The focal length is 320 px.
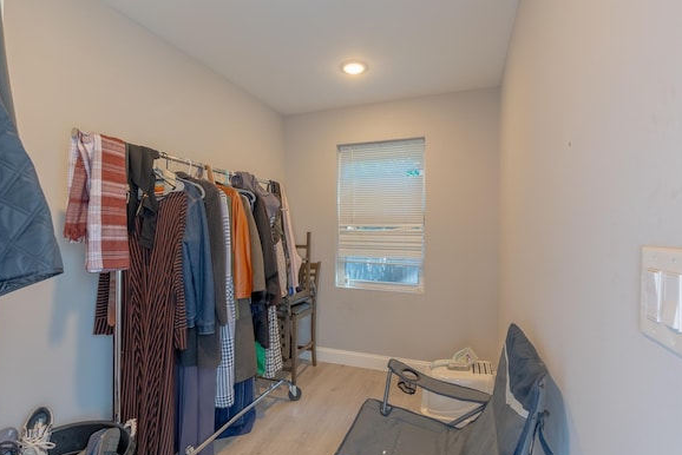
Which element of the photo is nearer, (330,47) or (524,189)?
(524,189)

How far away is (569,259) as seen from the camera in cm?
83

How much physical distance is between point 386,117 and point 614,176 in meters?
2.42

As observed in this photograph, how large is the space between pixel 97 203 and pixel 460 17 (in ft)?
6.48

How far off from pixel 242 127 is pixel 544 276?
7.72 feet

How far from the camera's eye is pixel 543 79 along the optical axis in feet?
3.64

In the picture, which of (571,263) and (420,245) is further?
(420,245)

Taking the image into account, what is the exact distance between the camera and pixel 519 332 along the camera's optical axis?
1.23 m

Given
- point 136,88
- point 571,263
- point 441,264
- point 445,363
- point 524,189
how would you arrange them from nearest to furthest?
1. point 571,263
2. point 524,189
3. point 136,88
4. point 445,363
5. point 441,264

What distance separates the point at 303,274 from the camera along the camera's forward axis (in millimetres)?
2912

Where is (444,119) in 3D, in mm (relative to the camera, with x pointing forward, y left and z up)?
(2671, -856, 891)

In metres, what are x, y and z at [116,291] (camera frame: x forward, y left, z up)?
(1.44, 0.99, -0.29)

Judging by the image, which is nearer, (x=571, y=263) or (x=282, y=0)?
(x=571, y=263)

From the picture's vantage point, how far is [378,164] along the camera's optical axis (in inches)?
116

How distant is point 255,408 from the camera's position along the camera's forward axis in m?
2.25

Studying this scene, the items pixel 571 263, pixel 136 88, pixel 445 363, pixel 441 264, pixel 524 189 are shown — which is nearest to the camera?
pixel 571 263

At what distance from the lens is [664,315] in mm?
429

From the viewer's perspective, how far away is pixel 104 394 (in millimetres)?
1627

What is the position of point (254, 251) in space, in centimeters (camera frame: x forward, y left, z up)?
(184, 49, -14)

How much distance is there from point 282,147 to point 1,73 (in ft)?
8.23

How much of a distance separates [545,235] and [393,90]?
1952 millimetres

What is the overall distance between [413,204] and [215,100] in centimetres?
175

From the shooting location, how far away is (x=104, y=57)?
165cm
